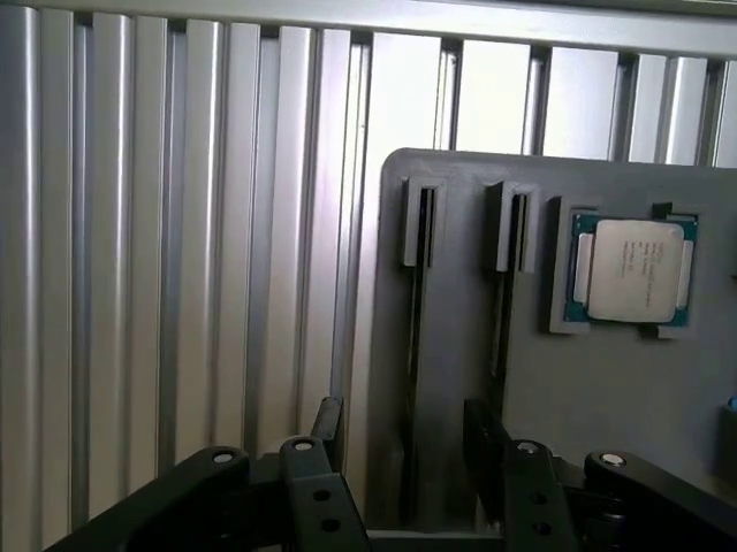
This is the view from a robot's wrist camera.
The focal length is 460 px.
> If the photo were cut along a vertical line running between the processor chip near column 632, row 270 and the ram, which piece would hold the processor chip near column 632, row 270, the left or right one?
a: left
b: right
b
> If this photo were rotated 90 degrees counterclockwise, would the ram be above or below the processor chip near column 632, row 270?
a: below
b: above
a
